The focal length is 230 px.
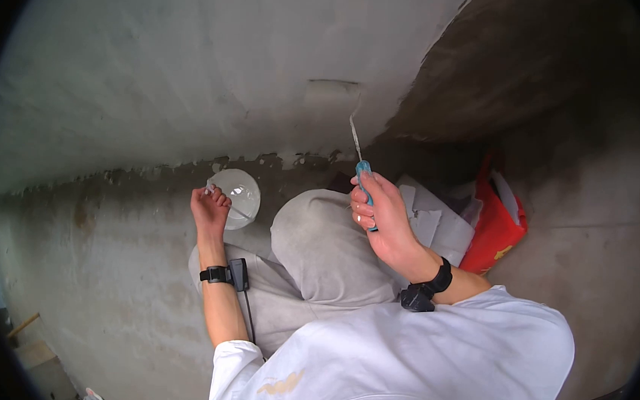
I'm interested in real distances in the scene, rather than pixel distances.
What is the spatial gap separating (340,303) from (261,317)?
0.181 m

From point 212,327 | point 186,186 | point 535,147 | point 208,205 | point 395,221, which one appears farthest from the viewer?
point 186,186

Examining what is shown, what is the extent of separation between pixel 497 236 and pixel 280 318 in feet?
2.454

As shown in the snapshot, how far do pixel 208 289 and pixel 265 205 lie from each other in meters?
0.544

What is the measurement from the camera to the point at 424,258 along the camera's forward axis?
11.92 inches

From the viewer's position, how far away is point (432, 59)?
1.106 feet

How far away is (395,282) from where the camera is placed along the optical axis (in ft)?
1.677

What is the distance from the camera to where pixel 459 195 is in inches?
34.99

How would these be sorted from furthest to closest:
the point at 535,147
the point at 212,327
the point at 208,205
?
the point at 535,147, the point at 208,205, the point at 212,327

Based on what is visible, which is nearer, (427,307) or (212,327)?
(427,307)

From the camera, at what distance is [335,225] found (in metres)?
0.407

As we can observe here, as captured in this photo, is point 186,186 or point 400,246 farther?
point 186,186

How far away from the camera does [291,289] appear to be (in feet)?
1.845

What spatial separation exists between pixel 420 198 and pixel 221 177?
0.698 metres

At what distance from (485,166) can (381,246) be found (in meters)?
0.759

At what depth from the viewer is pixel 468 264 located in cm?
77.4

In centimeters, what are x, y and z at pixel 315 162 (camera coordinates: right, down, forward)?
(-1.7, -14.9, 91.7)

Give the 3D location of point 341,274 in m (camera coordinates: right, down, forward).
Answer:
(0.037, 0.134, 0.400)

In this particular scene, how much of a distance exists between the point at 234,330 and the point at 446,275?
0.406m

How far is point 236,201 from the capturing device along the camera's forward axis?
0.774 meters

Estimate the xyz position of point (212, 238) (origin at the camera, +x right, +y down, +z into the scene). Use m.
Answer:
(-0.239, 0.087, 0.474)

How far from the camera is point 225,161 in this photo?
883mm
